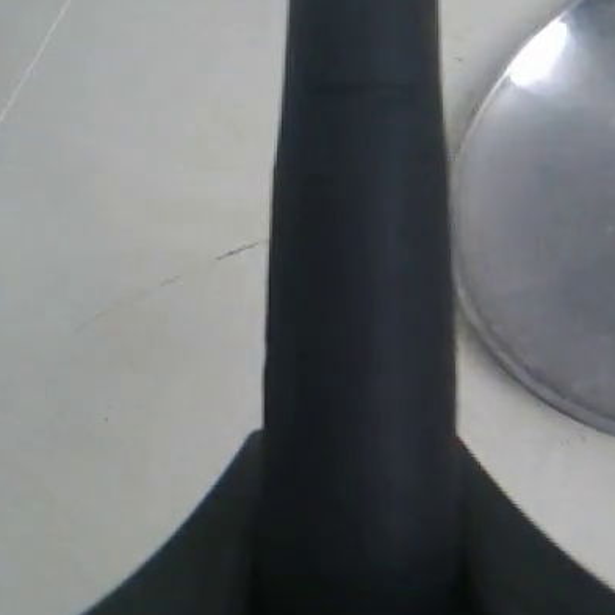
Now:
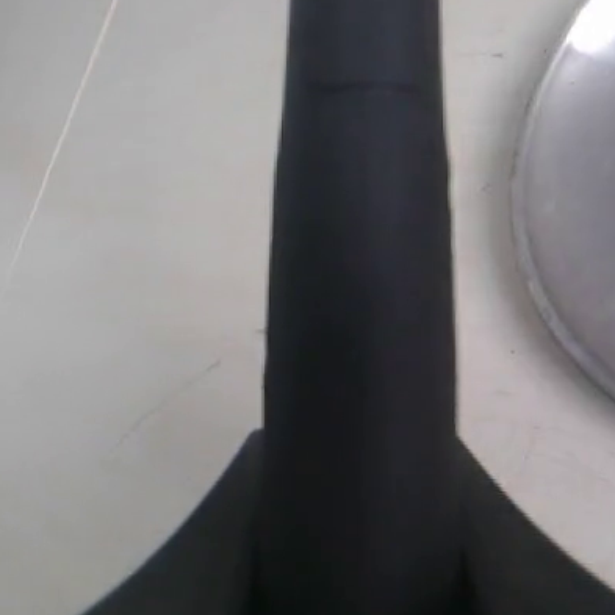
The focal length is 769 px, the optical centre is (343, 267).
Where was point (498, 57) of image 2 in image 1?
[455, 65]
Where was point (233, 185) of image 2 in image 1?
[209, 129]
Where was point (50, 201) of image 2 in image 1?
[23, 107]
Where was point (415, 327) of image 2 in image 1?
moved
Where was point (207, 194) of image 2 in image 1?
[182, 132]
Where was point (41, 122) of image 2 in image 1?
[18, 27]
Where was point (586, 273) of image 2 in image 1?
[492, 258]
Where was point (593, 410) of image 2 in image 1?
[478, 363]
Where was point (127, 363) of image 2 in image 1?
[89, 271]
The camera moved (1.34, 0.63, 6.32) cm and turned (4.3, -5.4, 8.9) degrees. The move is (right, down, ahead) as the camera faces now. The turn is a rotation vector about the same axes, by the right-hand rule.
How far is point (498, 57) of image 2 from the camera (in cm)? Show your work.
Same point in image 1: (455, 65)
Lens distortion: small
Without the rotation = (455, 65) rotated by (-4.3, 5.4, -8.9) degrees = (499, 102)
Parallax in y = 102 - 57 = 45 px
Pixels from centre = 102 - 267 = -165 px
Depth = (focal length × move down - pixels from centre × move ahead) / parallax = (769 × 0.63 - (-165) × 6.32) / 45 = (484.47 - (-1042.8)) / 45 = 1527.27 / 45 = 33.9 cm
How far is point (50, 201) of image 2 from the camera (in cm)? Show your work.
Same point in image 1: (23, 107)
Lens distortion: small
Without the rotation = (23, 107) rotated by (-4.3, 5.4, -8.9) degrees = (92, 214)
Parallax in x = 92 - 50 = 42 px
Pixels from centre = 92 - 343 = -251 px
Depth = (focal length × move right - pixels from centre × move ahead) / parallax = (769 × 1.34 - (-251) × 6.32) / 42 = (1030.46 - (-1586.32)) / 42 = 2616.78 / 42 = 62.3 cm
